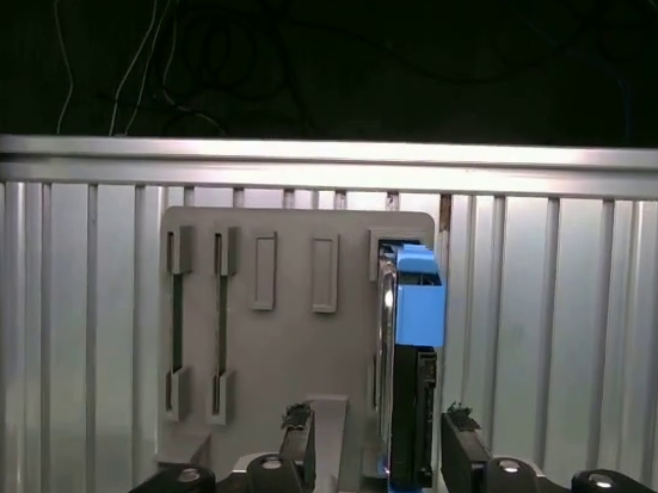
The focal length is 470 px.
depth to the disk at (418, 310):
8.0 in
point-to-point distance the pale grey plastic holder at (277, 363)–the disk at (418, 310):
7.5 in
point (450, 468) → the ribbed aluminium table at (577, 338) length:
10.7 in
